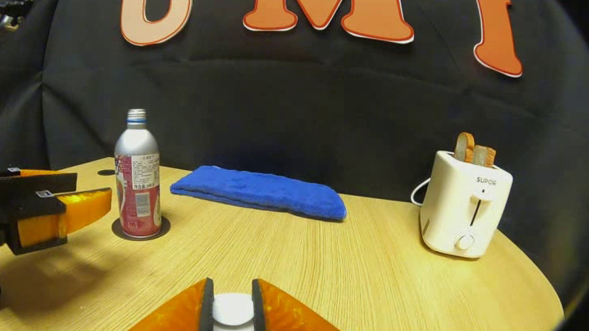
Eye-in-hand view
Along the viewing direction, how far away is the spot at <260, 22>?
20.7 in
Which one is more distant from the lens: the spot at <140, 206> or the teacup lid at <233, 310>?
the spot at <140, 206>
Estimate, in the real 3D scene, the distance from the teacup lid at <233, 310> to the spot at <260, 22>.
24.7 in
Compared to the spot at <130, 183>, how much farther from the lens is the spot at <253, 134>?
13.0 in
